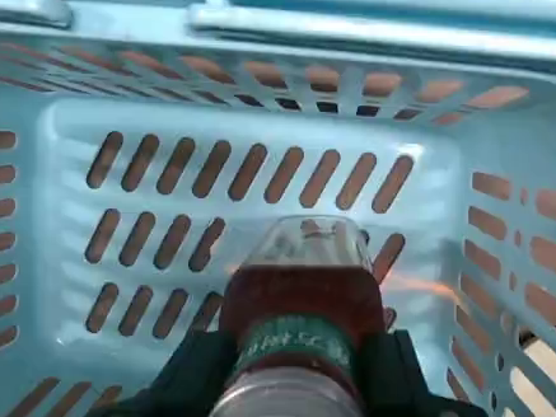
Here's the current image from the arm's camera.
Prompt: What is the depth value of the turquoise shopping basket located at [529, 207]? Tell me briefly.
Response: The turquoise shopping basket located at [529, 207] lies at roughly 19.5 centimetres from the camera.

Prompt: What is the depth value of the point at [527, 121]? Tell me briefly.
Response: From the viewpoint of this photo, the point at [527, 121] is 17.6 centimetres away.

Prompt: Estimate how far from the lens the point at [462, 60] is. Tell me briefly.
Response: The point at [462, 60] is at a depth of 12.0 centimetres.

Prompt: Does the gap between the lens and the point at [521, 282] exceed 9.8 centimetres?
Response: Yes.

